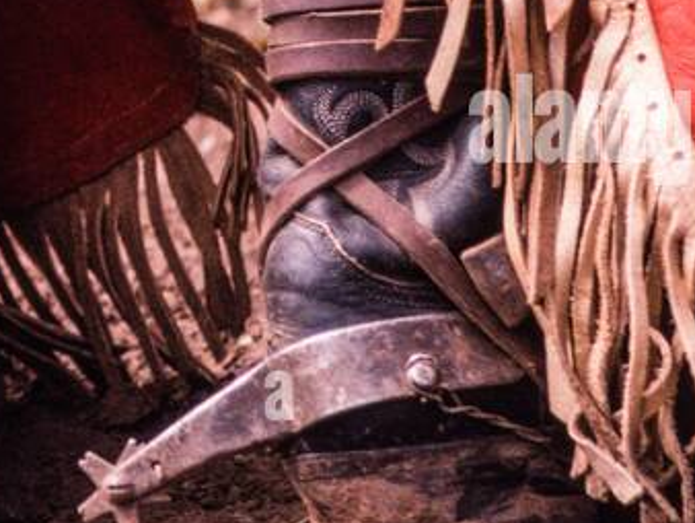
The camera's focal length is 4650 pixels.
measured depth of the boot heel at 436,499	1.33 meters
